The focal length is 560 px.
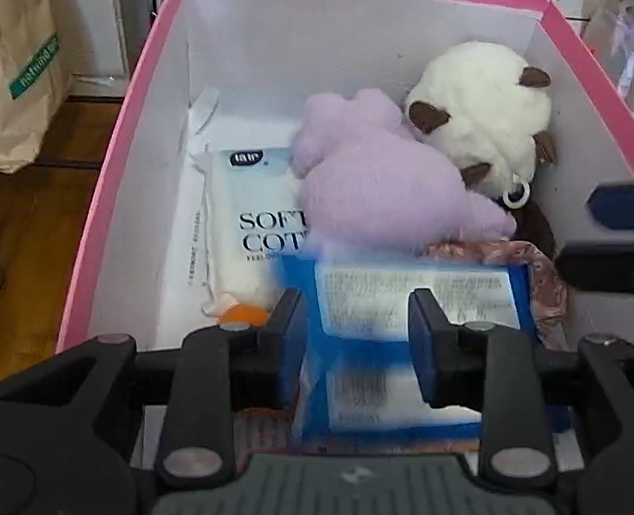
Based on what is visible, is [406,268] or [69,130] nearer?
[406,268]

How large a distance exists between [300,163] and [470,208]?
0.086 metres

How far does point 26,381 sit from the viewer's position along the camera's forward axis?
0.083 metres

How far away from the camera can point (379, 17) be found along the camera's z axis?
0.907 feet

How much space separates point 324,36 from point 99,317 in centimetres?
20.1

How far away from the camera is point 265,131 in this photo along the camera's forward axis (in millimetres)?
323

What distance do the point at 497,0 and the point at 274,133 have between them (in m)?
0.150

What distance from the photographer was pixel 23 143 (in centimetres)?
93.2

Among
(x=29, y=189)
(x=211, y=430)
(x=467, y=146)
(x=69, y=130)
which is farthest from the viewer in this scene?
(x=69, y=130)

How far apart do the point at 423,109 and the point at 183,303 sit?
14.8 centimetres

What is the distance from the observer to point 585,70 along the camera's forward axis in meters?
0.237

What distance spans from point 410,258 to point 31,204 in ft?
3.567

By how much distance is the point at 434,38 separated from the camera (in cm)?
28.6

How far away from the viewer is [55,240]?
1.054 m

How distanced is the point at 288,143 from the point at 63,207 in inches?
37.04

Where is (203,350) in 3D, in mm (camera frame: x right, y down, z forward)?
(-22, 18, 106)

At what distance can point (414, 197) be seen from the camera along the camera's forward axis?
246 millimetres

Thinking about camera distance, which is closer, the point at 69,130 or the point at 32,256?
the point at 32,256

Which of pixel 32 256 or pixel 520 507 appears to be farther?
pixel 32 256

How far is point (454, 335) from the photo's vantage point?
0.118 m

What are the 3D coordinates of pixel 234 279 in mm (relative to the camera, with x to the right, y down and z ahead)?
(-37, 10, 247)

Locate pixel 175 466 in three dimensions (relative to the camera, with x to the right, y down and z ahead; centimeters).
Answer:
(-1.7, 2.6, 6.3)

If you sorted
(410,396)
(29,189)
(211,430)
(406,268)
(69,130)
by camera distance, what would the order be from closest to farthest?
(211,430) < (410,396) < (406,268) < (29,189) < (69,130)
